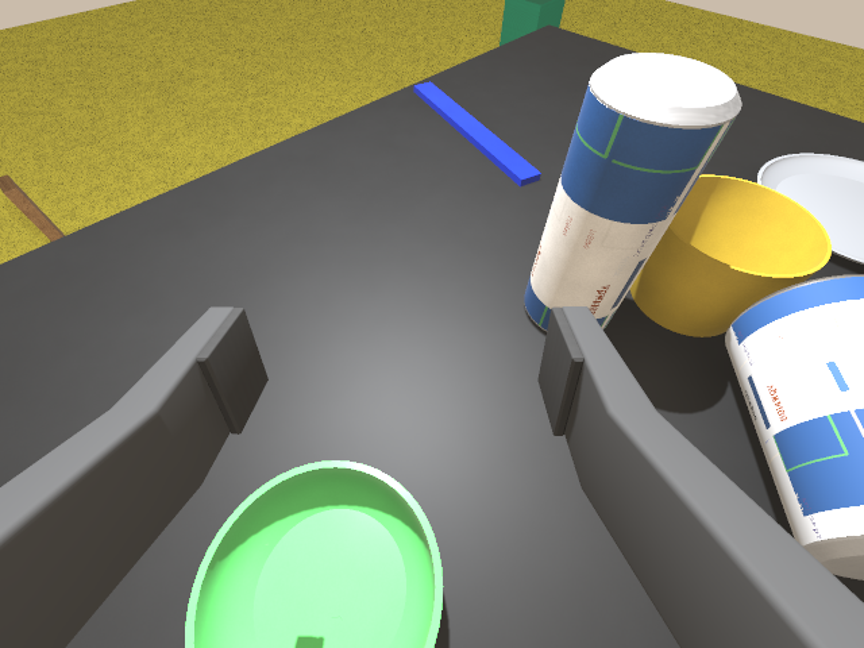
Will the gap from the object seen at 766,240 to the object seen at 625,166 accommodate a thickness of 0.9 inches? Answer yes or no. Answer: no
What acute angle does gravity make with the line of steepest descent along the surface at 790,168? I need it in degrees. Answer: 68
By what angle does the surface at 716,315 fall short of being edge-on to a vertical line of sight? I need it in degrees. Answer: 9
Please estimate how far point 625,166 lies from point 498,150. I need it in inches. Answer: 8.7
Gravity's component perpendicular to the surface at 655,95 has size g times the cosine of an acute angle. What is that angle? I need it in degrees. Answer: 1
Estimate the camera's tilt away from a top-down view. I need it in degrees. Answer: 36
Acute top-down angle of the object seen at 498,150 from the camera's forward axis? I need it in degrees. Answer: 30
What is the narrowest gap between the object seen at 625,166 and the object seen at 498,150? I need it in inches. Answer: 4.0
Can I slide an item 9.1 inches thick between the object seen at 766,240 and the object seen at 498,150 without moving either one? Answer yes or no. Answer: no
